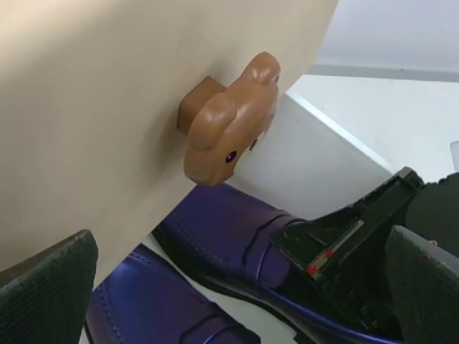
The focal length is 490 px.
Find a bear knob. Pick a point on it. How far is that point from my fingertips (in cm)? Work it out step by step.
Where the fingertips would meet: at (237, 238), depth ~ 14.9 cm
Bear knob: at (230, 116), depth ~ 19.1 cm
Ahead = object depth - fingertip depth = 19.1 - 14.9 = 4.2 cm
Right of the fingertips ~ -0.3 cm
Down from the fingertips ~ -4.2 cm
Total distance = sqrt(ahead**2 + right**2 + down**2) = sqrt(4.2**2 + (-0.3)**2 + (-4.2)**2) = 5.9 cm
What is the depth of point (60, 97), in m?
0.13
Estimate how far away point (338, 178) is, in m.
0.41
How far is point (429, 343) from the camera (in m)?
0.11
